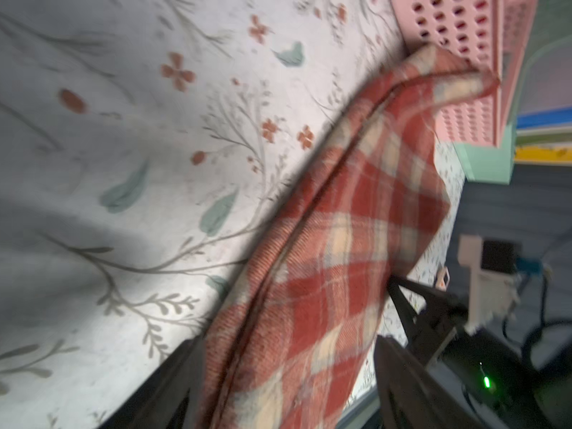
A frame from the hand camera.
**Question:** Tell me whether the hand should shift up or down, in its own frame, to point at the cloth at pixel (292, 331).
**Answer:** Down

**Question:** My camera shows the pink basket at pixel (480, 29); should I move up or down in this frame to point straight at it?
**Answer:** Up

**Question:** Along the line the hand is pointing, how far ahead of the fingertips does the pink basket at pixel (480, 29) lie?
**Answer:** 0.201 m

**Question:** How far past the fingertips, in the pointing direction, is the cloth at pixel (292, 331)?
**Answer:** 0.053 m

